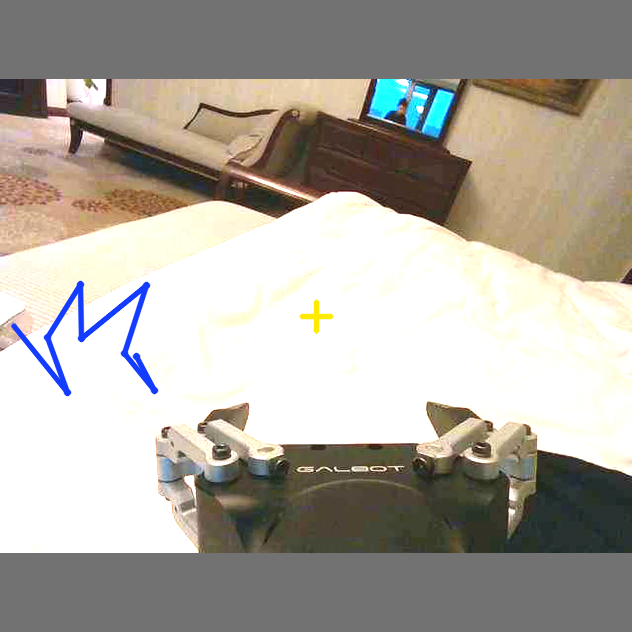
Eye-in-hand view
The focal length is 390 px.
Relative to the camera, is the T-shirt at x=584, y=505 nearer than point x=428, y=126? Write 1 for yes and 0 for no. 1
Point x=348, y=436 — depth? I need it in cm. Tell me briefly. 37.5 cm or so.
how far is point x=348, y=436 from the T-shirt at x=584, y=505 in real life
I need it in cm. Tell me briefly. It comes to 24.5 cm.
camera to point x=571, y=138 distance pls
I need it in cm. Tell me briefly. Around 291.3 cm.
